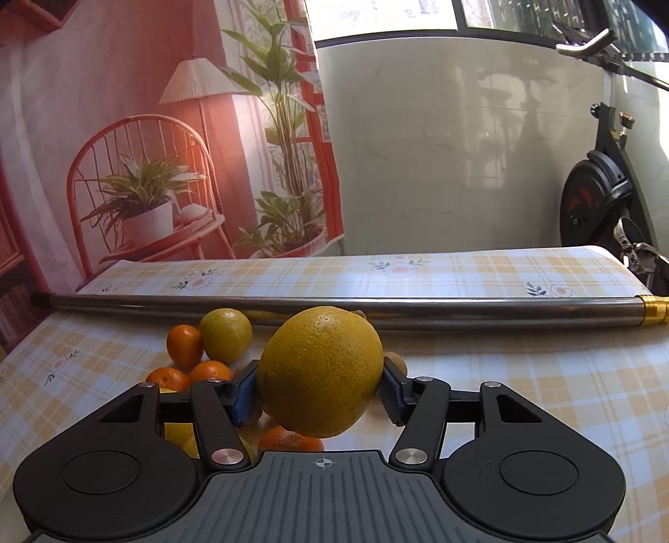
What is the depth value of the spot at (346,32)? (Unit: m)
1.036 metres
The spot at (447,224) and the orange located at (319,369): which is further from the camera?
The spot at (447,224)
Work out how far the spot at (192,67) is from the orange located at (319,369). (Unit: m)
0.887 metres
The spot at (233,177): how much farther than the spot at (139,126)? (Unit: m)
0.243 metres
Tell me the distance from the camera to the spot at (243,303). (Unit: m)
0.291 metres
